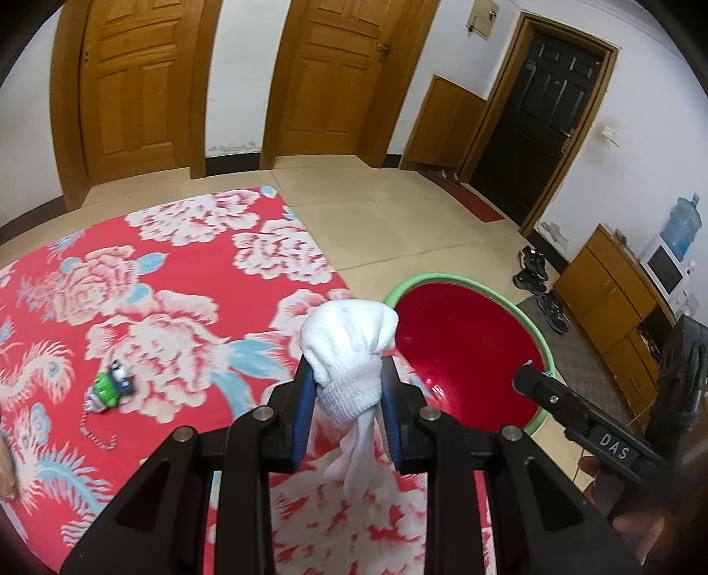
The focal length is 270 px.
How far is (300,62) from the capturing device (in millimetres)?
1253

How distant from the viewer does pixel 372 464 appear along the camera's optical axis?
10.2 centimetres

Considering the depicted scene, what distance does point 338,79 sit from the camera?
148.2 centimetres

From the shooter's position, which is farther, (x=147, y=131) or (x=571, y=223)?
(x=571, y=223)

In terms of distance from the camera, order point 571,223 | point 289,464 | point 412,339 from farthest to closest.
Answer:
point 571,223 > point 412,339 > point 289,464

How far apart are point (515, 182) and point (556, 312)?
4.605ft

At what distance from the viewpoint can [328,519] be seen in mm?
126

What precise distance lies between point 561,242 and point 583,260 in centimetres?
62.7

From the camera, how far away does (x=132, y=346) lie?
16.6cm

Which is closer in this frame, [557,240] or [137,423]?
[137,423]

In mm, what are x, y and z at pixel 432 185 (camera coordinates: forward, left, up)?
(2075, -686, 895)

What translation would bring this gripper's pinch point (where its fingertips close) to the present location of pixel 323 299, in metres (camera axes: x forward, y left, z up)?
(0.118, 0.024, 0.029)

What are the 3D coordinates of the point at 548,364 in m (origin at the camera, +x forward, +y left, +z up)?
(0.277, -0.256, -0.094)

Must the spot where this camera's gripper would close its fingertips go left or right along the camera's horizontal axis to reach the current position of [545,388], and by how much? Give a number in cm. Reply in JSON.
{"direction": "right", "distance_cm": 12.3}

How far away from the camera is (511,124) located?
182.0 centimetres

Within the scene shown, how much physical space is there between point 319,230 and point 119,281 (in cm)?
110.3

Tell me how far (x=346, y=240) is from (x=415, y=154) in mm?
1345

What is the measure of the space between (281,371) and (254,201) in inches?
9.55

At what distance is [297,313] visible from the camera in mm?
231

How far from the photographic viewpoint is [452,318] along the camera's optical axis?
408 millimetres

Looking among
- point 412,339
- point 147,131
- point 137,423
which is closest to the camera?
point 137,423

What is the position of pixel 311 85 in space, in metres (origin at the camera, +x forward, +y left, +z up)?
(1.434, 0.266, 1.396)

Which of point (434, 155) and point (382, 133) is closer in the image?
point (382, 133)

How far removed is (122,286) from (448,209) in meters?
1.958

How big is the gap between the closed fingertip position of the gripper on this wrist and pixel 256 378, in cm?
9.0

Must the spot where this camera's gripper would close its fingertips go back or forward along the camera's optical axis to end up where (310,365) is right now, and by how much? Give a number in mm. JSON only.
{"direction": "back", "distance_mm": 23}

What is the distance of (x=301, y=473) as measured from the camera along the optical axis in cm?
14.4
